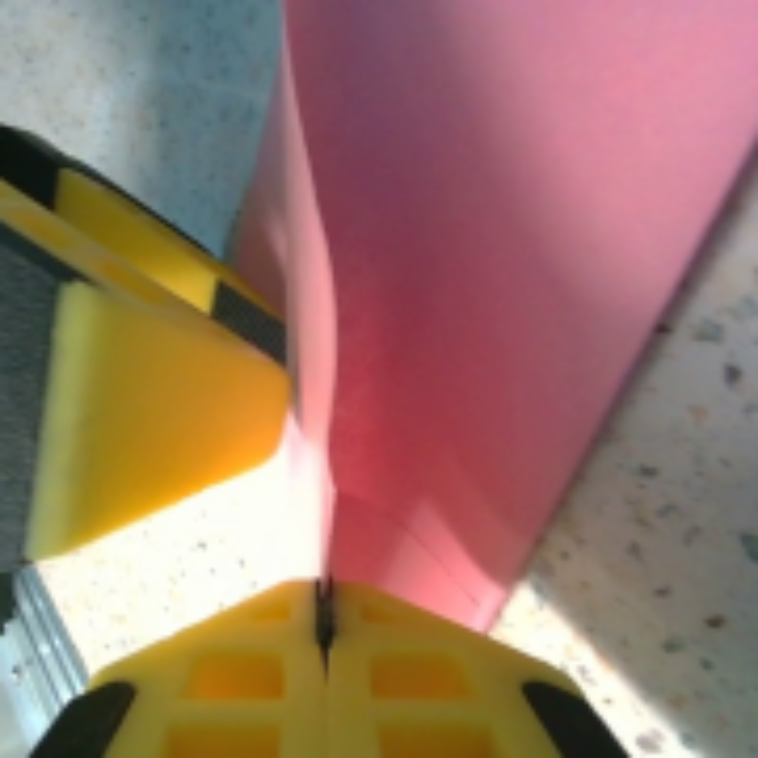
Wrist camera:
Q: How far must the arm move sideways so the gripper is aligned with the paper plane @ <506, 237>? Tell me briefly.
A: Maybe 27 mm to the right.
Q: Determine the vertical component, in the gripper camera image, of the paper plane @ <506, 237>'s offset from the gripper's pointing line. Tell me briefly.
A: Approximately 51 mm up.
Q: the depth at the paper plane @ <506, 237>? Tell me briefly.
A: Roughly 94 mm from the viewpoint.
